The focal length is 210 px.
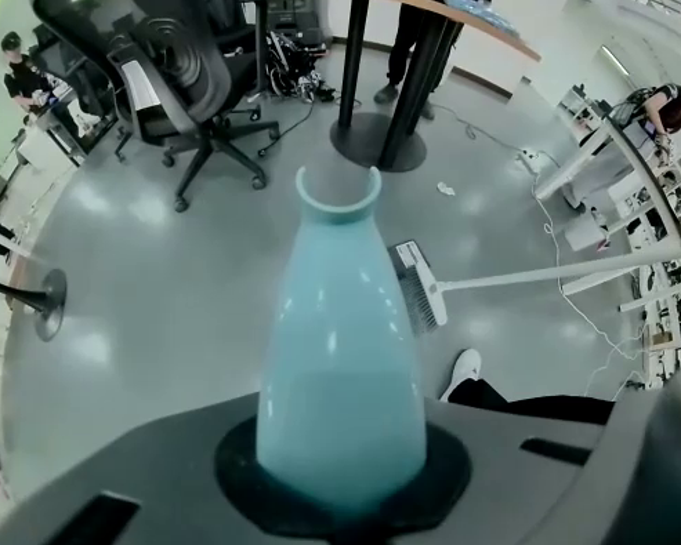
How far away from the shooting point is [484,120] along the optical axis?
1.500 meters

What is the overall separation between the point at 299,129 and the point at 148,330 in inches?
52.13

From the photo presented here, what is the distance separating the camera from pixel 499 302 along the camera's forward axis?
856 millimetres

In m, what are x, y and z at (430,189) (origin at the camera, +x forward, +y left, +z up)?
(1.045, -0.483, 0.448)

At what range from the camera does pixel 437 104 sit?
1462 millimetres

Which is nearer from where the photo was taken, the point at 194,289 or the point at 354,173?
the point at 194,289

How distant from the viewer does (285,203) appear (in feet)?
3.008

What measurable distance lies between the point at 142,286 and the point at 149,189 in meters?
0.598

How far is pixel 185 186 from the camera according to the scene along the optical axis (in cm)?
80.5

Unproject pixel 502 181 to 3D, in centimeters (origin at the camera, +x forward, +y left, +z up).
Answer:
(118.1, -111.0, 63.3)

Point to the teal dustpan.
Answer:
[339, 342]

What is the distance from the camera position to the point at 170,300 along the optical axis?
713 millimetres

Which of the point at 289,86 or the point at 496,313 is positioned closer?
the point at 496,313

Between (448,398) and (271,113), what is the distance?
1828 mm

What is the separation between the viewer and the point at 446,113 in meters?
1.416

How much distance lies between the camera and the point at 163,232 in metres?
0.812

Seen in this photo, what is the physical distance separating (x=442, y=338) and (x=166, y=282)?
1176mm

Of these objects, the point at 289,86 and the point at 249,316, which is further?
the point at 289,86
